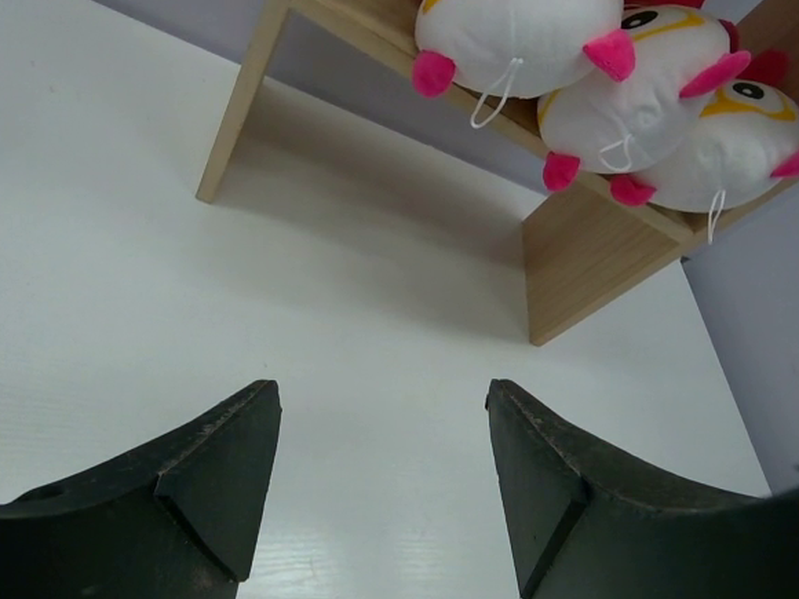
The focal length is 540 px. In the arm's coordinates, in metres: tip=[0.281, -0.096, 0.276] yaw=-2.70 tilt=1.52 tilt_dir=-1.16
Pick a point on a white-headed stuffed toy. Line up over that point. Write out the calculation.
White-headed stuffed toy: pixel (503, 44)
Going straight down, the gripper lands at: (184, 569)
Gap right in the image ≈ 0.063 m
Gap up in the image ≈ 0.229 m
Image right, in the arm's axes = (cos(yaw), sin(yaw)) = (cos(-2.70), sin(-2.70)) = (-0.904, -0.427)
Image up, in the arm's axes = (-sin(yaw), cos(yaw)) = (0.427, -0.904)
Move = gap right × image right + gap up × image up = 0.063 × (-0.904, -0.427) + 0.229 × (0.427, -0.904) = (0.041, -0.234) m
Goal = tip + move = (0.281, -0.096) + (0.041, -0.234) = (0.322, -0.330) m
Distance to move = √(0.041² + (-0.234)²) = 0.238 m
Already lined up (within 0.02 m)? 0.238 ≥ 0.02, so no
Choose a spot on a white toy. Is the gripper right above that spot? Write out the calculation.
White toy: pixel (745, 145)
Going straight down, the gripper lands at: (184, 569)
Gap right in the image ≈ 0.257 m
Gap up in the image ≈ 0.242 m
Image right, in the arm's axes = (cos(yaw), sin(yaw)) = (cos(-2.70), sin(-2.70)) = (-0.904, -0.427)
Image up, in the arm's axes = (-sin(yaw), cos(yaw)) = (0.427, -0.904)
Move = gap right × image right + gap up × image up = 0.257 × (-0.904, -0.427) + 0.242 × (0.427, -0.904) = (-0.129, -0.329) m
Goal = tip + move = (0.281, -0.096) + (-0.129, -0.329) = (0.152, -0.425) m
Distance to move = √((-0.129)² + (-0.329)²) = 0.353 m
Lined up (within 0.02 m)? 0.353 ≥ 0.02, so no
